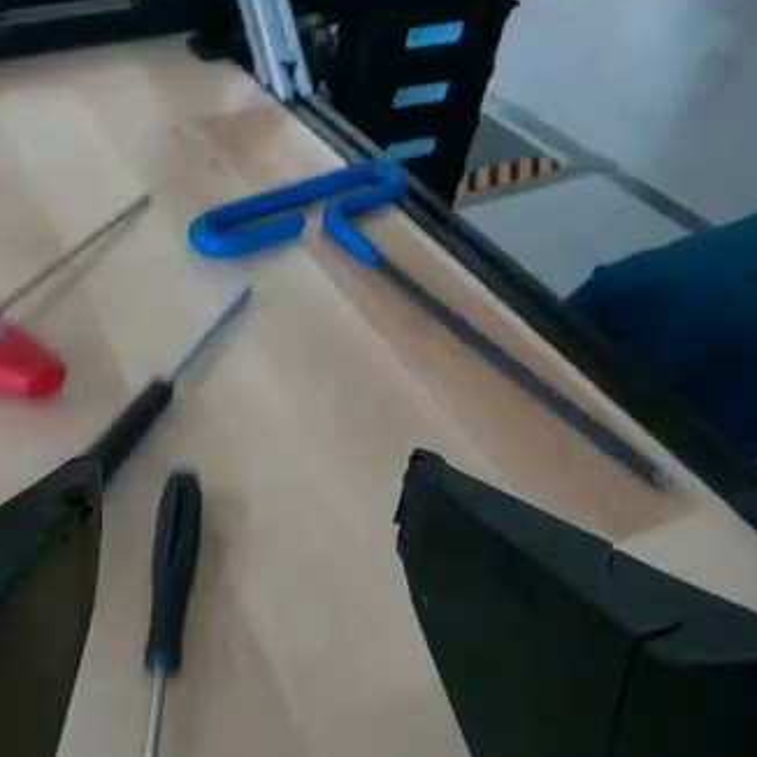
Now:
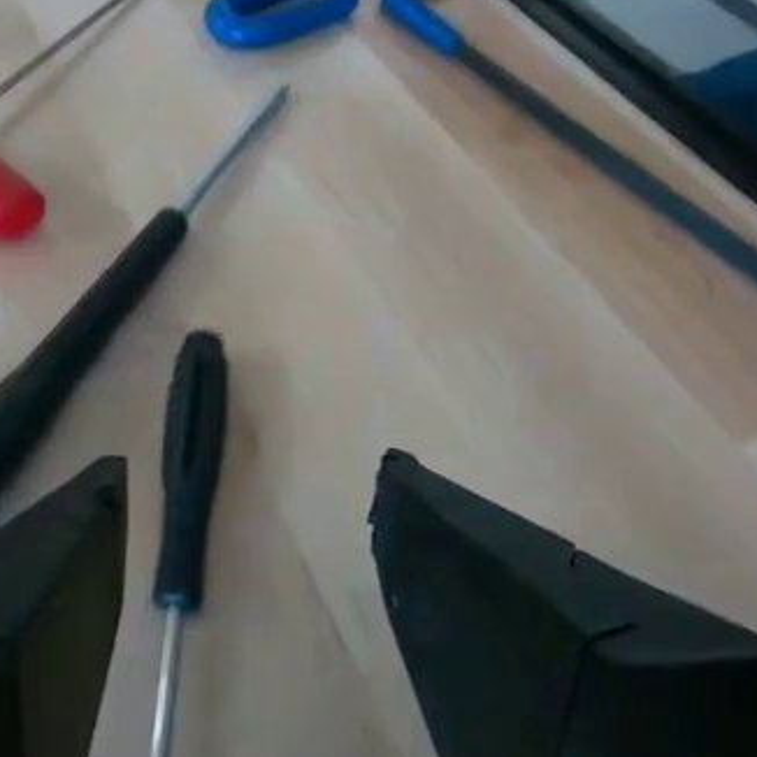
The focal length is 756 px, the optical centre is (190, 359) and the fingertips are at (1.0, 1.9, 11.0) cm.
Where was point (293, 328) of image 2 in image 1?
[251, 473]
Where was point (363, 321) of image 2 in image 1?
[304, 467]
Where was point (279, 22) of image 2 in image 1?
[245, 237]
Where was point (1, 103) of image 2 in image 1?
[32, 294]
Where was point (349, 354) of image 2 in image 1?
[294, 491]
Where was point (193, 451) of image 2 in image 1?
[176, 553]
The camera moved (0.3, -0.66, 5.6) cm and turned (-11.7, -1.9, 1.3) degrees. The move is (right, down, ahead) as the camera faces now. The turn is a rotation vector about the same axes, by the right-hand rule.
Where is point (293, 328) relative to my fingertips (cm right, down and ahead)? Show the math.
Match in image 1: (251, 473)
Lens distortion: small, but there's too little parallax to triangulate reliably
Depth by eye ≈ 16.3 cm
Right of the camera = (x − centre x) × depth ÷ focal length = (293 − 190) × 16.3 ÷ 756 = 2.2 cm
Down from the camera = (y − centre y) × depth ÷ focal length = (328 − 359) × 16.3 ÷ 756 = -0.7 cm
Offset = (right, down, depth) − fingertips = (2.2, -0.7, 16.3) − (1.0, 1.9, 11.0) = (1.2, -2.6, 5.3) cm
Between the fingers? no
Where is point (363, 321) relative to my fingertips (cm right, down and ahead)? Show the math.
Match in image 1: (304, 467)
Lens distortion: small
With the camera's turn undone = (304, 467) rotated by (11.7, 1.9, -1.3) degrees = (330, 309)
Shift in x = 330 − 363 = -33 px
Pixels from centre = 330 − 190 = 140 px
Depth = (focal length × move right − pixels from centre × move ahead) ÷ shift = (756 × 0.3 − 140 × 5.6) ÷ (-33) = (226.8 − 784) ÷ (-33) = -557.2 ÷ (-33) = 16.9 cm
Right of the camera = (x − centre x) × depth ÷ focal length = (363 − 190) × 16.9 ÷ 756 = 3.9 cm
Down from the camera = (y − centre y) × depth ÷ focal length = (321 − 359) × 16.9 ÷ 756 = -0.8 cm
Offset = (right, down, depth) − fingertips = (3.9, -0.8, 16.9) − (1.0, 1.9, 11.0) = (2.9, -2.7, 5.9) cm
Between the fingers? no
